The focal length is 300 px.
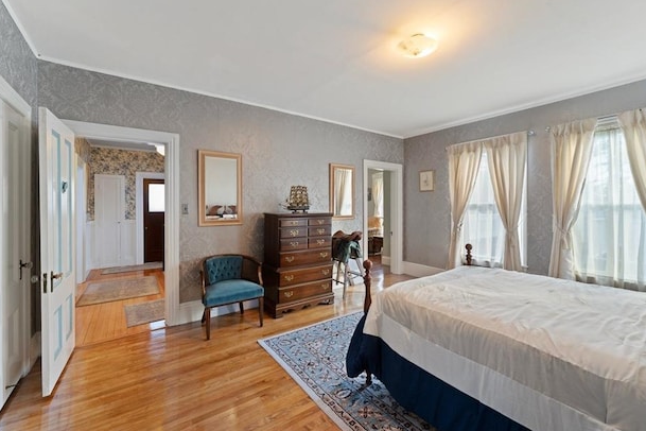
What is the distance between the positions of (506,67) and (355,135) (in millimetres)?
2493

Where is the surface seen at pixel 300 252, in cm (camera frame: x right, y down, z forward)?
(-28, 47, 381)

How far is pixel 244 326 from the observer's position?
3352 millimetres

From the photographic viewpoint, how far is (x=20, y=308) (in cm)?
231

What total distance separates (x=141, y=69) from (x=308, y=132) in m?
2.18

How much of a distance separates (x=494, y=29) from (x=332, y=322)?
314 centimetres

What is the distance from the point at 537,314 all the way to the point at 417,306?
664 mm

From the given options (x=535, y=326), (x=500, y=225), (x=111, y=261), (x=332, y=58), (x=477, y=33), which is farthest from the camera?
(x=111, y=261)

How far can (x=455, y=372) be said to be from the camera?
161cm

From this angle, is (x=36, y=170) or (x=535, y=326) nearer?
(x=535, y=326)

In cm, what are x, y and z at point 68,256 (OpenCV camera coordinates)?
(-218, 35, 256)

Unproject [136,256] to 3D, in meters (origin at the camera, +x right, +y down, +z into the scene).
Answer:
(-4.16, 0.91, 6.65)

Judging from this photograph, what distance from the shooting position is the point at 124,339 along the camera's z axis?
3036 millimetres

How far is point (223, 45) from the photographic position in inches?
97.5

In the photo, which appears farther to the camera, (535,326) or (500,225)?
(500,225)

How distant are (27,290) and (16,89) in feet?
5.14

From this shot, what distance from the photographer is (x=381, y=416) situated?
192 centimetres

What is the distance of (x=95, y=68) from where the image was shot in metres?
2.91

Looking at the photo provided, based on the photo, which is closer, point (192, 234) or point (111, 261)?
point (192, 234)

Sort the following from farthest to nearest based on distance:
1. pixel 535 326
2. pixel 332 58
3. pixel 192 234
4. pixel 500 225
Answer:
pixel 500 225 > pixel 192 234 > pixel 332 58 > pixel 535 326

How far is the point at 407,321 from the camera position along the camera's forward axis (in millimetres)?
1927

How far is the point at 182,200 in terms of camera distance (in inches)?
134

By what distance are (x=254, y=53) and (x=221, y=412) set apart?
9.19ft
